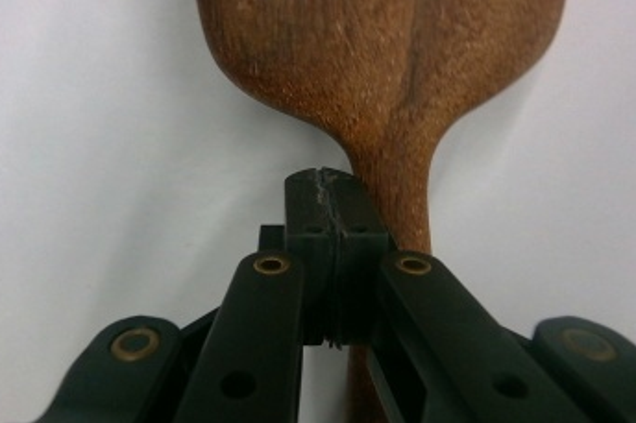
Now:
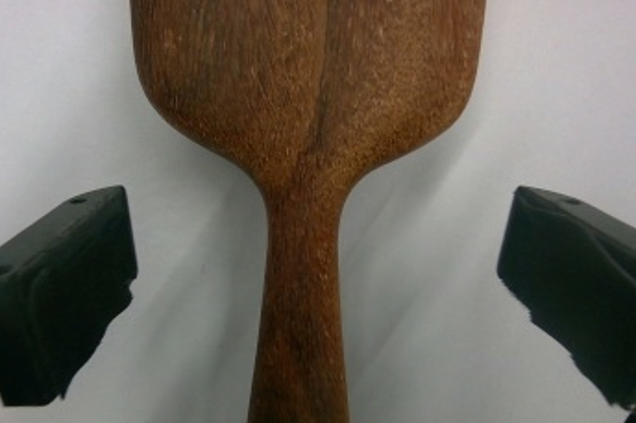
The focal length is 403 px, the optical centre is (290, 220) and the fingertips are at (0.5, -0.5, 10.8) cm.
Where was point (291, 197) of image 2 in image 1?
[384, 156]
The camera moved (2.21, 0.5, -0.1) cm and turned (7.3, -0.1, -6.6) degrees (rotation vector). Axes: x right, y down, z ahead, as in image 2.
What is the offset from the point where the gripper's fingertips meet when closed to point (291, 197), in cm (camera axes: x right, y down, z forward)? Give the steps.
In image 1: (384, 156)
Lens distortion: small
Corrected for the turn = (384, 156) rotated by (-7.3, 0.1, 6.6) degrees = (388, 219)
Parallax in x = 388 - 291 = 97 px
Pixels from centre = 388 - 290 = 98 px
Depth = (focal length * move right - pixels from centre * move ahead) / parallax = (403 * 2.21 - 98 * (-0.1)) / 97 = (890.63 - (-9.8)) / 97 = 900.43 / 97 = 9.3 cm
Right of the camera = (x - centre x) * depth / focal length = (291 - 290) * 9.3 / 403 = 0.0 cm
Down from the camera = (y - centre y) * depth / focal length = (197 - 220) * 9.3 / 403 = -0.5 cm
From the fingertips = (right, down, depth) - fingertips = (0.0, -0.5, 9.3) - (0.5, -0.5, 10.8) = (-0.5, 0.0, -1.5) cm
Between the fingers? yes
